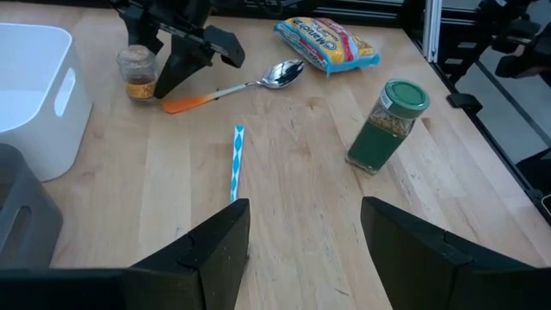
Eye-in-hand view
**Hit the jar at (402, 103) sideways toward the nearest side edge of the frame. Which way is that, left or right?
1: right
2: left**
1: right

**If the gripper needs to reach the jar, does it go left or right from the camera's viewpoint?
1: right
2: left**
1: right

